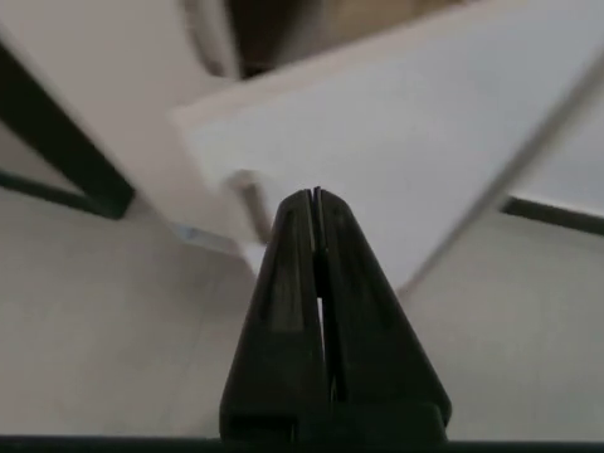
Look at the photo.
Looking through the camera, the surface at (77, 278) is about 114 centimeters away.
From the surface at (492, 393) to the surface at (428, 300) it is 26 centimeters.
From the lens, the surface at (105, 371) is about 104 centimeters away.
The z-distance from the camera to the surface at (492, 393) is 100 centimeters.
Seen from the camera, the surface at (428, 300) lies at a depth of 108 centimeters.
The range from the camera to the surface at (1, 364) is 106 centimeters.
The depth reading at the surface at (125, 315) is 110 centimeters.
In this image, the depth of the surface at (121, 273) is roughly 114 centimeters.
